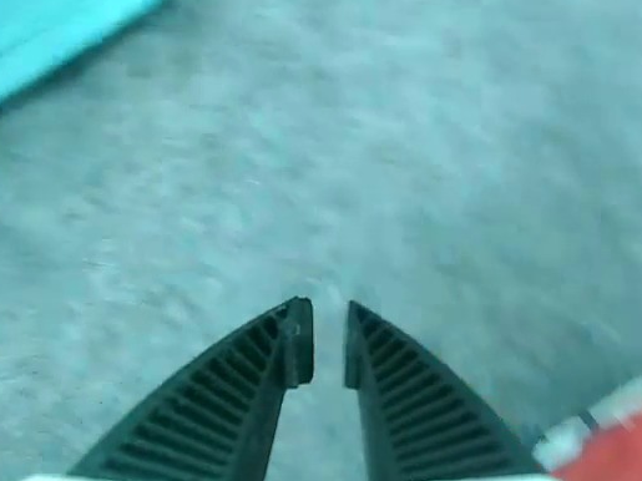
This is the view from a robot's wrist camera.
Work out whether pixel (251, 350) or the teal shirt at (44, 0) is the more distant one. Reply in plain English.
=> Farther: the teal shirt at (44, 0)
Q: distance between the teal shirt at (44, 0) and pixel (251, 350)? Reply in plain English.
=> Roughly 16.2 centimeters in a straight line.
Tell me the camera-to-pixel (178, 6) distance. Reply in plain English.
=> Pixel (178, 6) sits about 20.9 centimeters away.
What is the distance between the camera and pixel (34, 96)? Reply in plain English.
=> 20.6 centimeters from the camera.
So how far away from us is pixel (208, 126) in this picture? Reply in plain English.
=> Maybe 21.6 centimeters.
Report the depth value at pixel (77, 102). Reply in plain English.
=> Roughly 20.9 centimeters from the viewpoint.
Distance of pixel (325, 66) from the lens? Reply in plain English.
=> About 21.9 centimeters from the camera.
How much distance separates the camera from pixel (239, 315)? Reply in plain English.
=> Looks like 22.7 centimeters.
